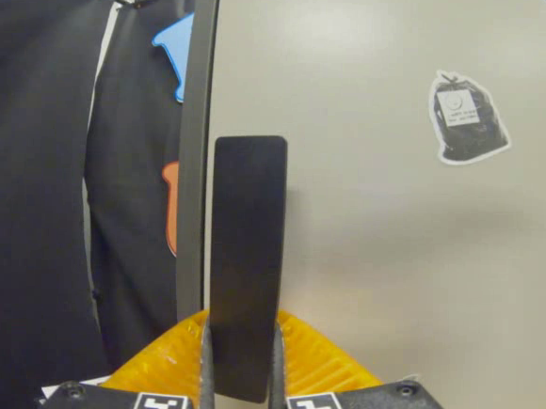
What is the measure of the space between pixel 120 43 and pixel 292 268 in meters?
1.03

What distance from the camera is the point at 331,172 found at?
151mm

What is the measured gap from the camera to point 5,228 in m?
0.54

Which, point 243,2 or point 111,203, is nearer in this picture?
point 243,2

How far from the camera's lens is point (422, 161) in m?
0.14

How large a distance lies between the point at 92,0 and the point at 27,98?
502 mm

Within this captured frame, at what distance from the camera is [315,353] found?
104 mm

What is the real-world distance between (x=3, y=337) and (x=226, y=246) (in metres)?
0.85

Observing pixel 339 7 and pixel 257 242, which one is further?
pixel 339 7

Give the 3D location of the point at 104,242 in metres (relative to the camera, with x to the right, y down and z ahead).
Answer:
(-0.489, 0.130, 0.784)

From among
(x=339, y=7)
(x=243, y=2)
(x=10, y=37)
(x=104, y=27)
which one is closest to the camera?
(x=339, y=7)

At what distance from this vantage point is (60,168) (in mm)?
684

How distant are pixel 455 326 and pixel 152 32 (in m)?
1.05

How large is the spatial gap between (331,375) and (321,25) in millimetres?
201

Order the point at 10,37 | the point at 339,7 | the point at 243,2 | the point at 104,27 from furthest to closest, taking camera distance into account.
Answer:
1. the point at 104,27
2. the point at 10,37
3. the point at 243,2
4. the point at 339,7

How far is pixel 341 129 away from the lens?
0.491ft

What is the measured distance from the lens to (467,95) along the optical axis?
0.13 m

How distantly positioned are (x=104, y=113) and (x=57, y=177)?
0.27m

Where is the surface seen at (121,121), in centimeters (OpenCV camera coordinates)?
(-42.9, -27.1, 76.0)

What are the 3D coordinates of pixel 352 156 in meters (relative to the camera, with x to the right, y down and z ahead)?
(0.040, -0.027, 0.147)

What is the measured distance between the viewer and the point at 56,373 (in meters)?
0.59

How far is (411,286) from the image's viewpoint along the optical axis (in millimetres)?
136

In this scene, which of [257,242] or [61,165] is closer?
[257,242]
